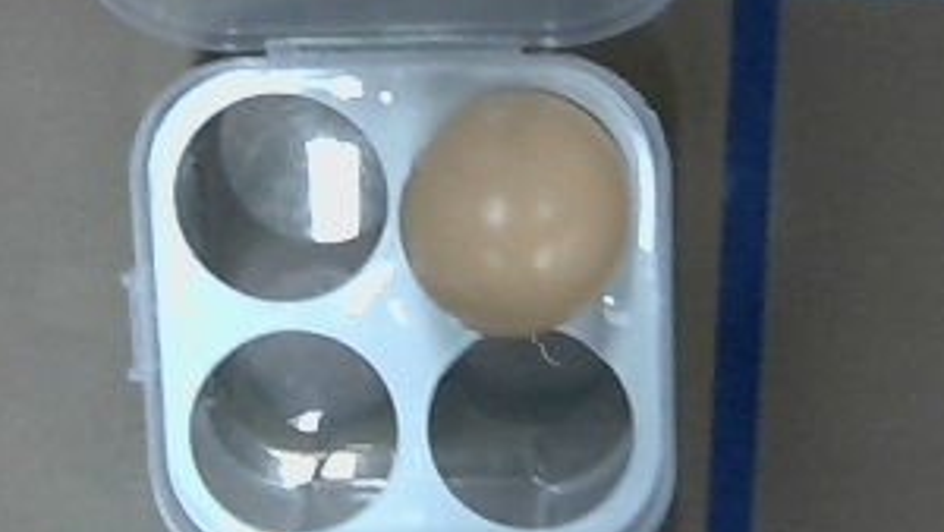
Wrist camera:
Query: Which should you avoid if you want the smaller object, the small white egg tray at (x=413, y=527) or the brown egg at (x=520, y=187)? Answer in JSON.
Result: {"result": "the small white egg tray"}
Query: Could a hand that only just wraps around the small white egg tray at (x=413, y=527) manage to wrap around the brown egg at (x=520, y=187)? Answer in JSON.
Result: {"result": "yes"}
